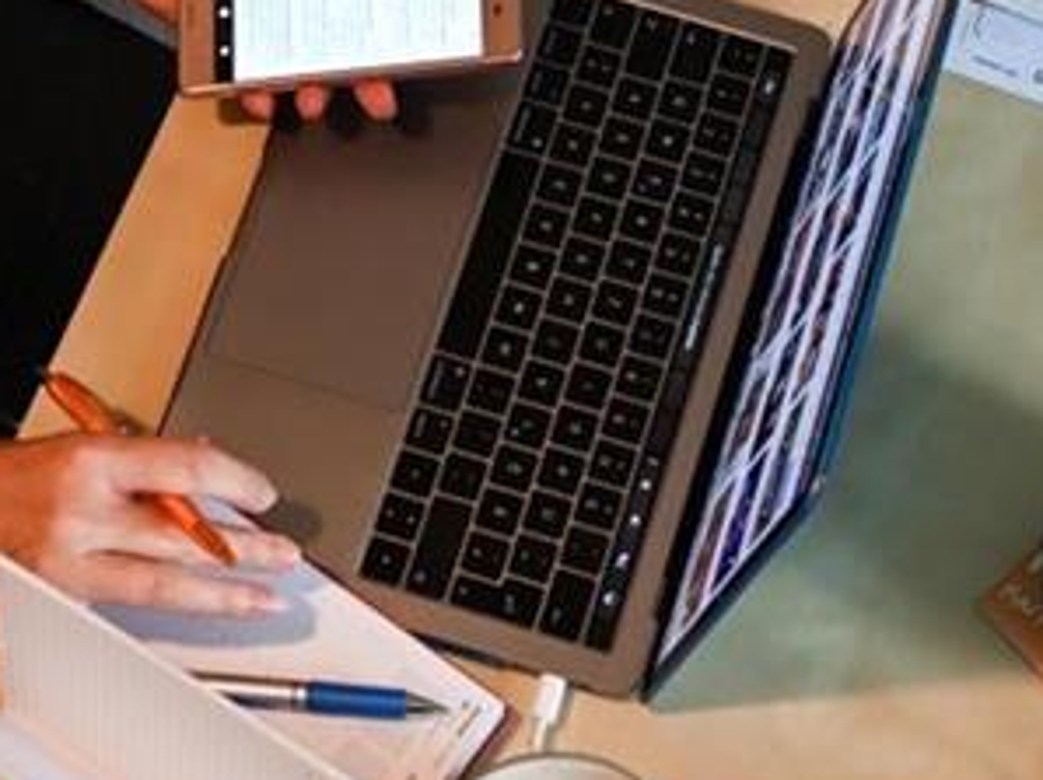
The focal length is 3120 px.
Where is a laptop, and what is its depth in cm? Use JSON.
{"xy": [586, 306], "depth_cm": 130.8}
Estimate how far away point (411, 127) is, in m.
1.340
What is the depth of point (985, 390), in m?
1.319
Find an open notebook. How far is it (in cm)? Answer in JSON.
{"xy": [187, 767], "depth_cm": 118.6}
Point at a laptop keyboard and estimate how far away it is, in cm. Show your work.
Position in the image: (579, 320)
Opposite edges: (481, 613), (677, 19)
Apparent size = √((677 - 481)² + (613 - 19)²) = 626 px
Real size ≈ 26.3 cm
Depth = focal length · real size / apparent size = 3120 · 26.3 / 626 = 131.1 cm
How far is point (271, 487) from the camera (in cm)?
126.2
